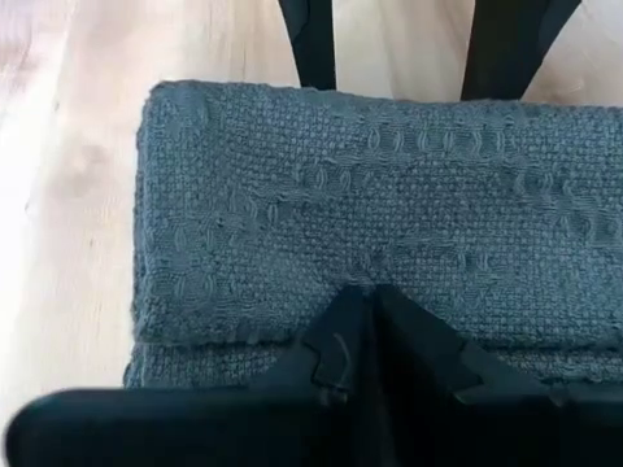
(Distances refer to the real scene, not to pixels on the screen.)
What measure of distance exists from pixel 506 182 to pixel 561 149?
0.054 ft

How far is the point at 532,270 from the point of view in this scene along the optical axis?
0.323 feet

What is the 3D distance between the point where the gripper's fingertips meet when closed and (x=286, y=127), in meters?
0.05

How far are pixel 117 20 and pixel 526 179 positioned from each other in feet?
0.53

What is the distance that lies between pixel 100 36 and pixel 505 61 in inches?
5.76

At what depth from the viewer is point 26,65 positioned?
0.16 meters

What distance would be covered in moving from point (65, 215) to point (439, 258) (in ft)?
0.37

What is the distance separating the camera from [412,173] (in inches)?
4.14

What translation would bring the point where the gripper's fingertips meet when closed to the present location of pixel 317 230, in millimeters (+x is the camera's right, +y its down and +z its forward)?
(-15, -21, -3)

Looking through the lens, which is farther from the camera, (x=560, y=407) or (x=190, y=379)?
(x=190, y=379)

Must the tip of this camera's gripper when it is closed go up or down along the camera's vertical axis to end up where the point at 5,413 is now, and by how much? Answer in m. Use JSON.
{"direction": "down", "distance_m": 0.026}

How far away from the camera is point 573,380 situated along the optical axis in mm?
91

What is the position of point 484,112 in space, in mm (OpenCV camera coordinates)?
(45, -32, 108)

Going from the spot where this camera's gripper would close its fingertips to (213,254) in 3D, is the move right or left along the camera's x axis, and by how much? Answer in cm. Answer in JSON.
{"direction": "left", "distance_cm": 3.9}

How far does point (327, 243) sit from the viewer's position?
10.5cm

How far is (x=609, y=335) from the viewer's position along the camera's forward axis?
0.09 meters

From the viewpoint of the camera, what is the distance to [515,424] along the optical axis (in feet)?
0.14

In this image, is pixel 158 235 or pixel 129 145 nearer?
pixel 158 235

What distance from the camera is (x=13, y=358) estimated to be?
0.378 ft

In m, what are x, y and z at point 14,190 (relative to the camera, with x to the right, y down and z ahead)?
(-0.094, -0.014, 0.138)

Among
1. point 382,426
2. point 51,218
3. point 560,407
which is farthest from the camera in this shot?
point 51,218

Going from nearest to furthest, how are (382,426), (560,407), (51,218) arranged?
(560,407), (382,426), (51,218)

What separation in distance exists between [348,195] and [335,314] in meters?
0.03

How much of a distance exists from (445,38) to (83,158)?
0.14 meters

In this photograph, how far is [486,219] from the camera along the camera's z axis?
0.335ft

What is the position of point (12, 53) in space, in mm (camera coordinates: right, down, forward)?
(-113, -68, 165)
